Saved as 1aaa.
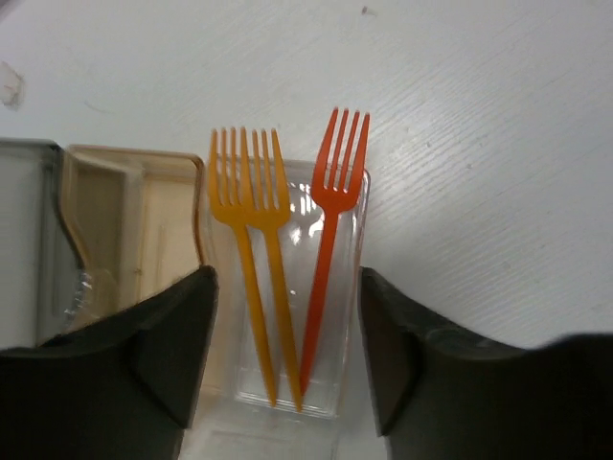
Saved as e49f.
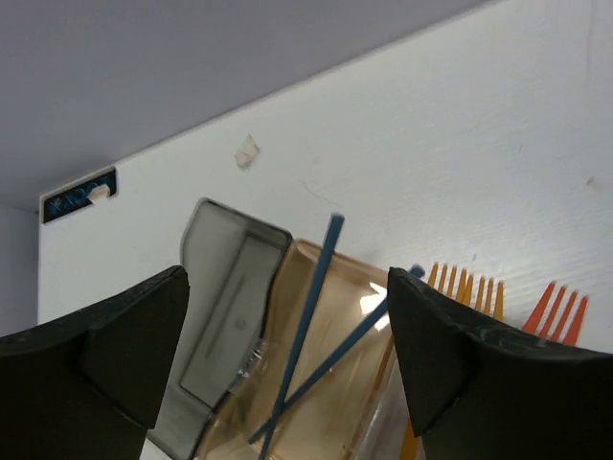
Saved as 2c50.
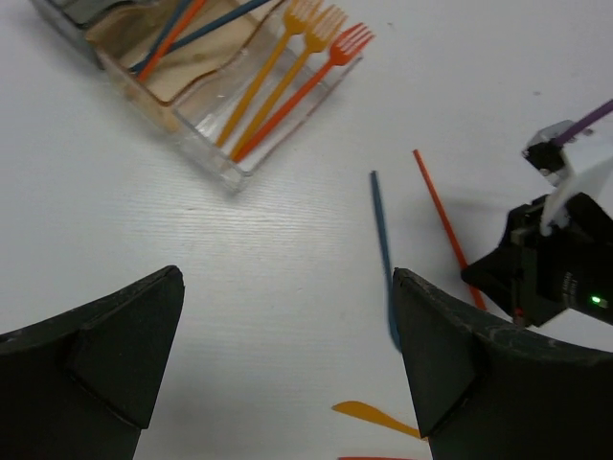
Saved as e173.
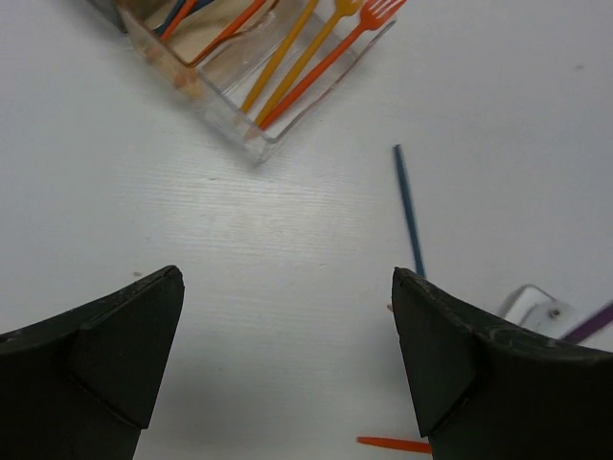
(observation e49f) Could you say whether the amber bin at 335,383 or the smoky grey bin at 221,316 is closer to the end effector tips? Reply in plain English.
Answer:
Checking the amber bin at 335,383 against the smoky grey bin at 221,316, the one nearer my gripper is the amber bin.
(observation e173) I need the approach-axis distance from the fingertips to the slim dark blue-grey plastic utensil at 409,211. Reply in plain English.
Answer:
The forward distance from the fingertips along the gripper's pointing direction to the slim dark blue-grey plastic utensil at 409,211 is 0.17 meters.
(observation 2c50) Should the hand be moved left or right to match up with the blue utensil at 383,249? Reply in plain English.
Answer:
With the gripper as reference, the blue utensil at 383,249 sits to the right.
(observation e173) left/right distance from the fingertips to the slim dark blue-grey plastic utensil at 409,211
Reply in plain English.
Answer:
Relative to the jaws, the side-to-side position of the slim dark blue-grey plastic utensil at 409,211 is 0.11 meters to the right.
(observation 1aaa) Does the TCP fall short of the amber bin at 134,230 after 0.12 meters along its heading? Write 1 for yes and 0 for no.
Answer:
0
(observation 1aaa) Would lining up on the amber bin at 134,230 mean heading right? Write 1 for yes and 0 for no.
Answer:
0
